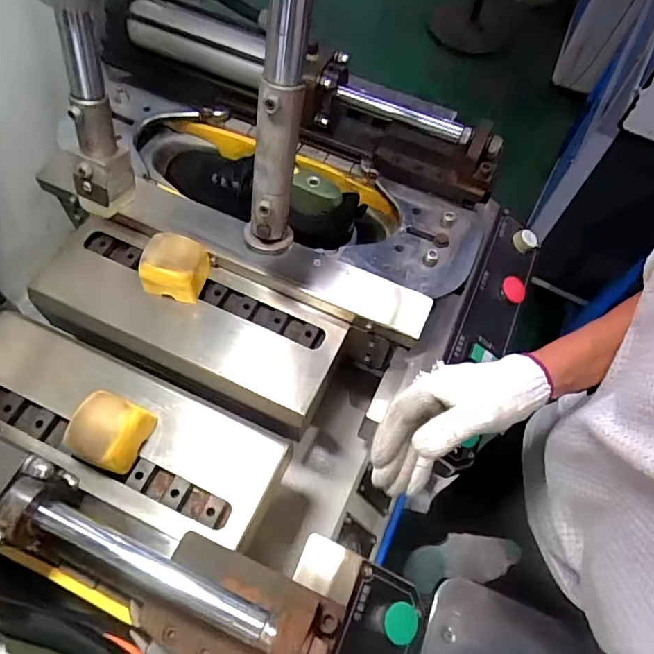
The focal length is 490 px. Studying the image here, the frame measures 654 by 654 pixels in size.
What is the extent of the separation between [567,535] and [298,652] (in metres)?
0.294

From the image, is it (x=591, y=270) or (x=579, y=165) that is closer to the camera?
(x=579, y=165)

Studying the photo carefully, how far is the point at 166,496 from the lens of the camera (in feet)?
1.532

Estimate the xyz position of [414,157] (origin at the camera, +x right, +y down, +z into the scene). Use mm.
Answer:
(111, -216, 635)

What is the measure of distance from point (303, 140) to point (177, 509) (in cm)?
49.8

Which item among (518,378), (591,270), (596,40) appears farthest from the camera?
(596,40)

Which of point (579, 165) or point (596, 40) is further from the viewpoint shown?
point (596, 40)

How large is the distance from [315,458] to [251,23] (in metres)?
0.578

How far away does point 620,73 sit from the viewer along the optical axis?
140.5cm

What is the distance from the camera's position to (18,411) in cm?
50.9

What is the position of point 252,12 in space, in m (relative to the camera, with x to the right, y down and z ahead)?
(-0.091, -0.383, 0.610)

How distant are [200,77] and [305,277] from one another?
33.3 cm

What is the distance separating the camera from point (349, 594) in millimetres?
512

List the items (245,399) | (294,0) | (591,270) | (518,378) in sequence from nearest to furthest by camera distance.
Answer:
(294,0)
(518,378)
(245,399)
(591,270)

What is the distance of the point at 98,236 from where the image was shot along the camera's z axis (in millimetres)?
598

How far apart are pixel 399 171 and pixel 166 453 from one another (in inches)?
17.29

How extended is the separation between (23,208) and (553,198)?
1247mm

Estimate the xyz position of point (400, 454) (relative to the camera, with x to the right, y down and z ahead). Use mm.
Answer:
(65, 113, 432)

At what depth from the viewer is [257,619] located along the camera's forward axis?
1.158 feet

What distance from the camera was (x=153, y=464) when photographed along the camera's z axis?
1.580ft

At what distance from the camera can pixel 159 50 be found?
66.3 cm

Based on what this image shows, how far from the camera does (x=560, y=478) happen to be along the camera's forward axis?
47.9 cm

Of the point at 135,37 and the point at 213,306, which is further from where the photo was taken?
the point at 135,37
